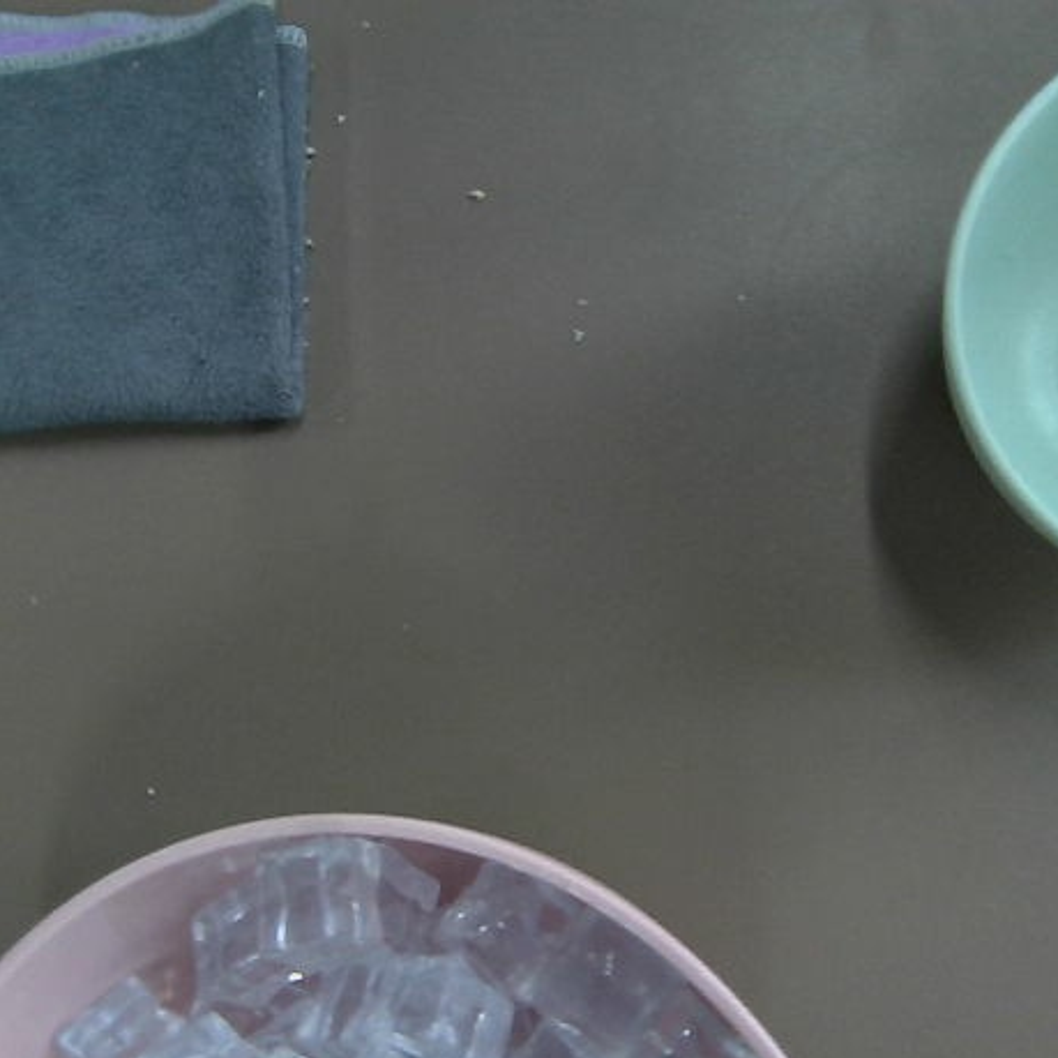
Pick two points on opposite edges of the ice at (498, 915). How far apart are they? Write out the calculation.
True size ≈ 2.2 cm
Endpoints: (463, 892), (547, 948)
Size in the image = √((547 - 463)² + (948 - 892)²) = 101 px
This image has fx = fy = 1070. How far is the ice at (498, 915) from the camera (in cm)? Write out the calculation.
Distance from the camera = focal length × true size / size in the image = 1070 × 2.2 / 101 = 23.3 cm
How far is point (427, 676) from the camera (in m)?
0.303
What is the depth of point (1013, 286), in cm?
26.5
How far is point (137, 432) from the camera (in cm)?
32.4
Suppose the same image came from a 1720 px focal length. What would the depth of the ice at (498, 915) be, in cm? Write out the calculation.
Distance from the camera = focal length × true size / size in the image = 1720 × 2.2 / 101 = 37.5 cm
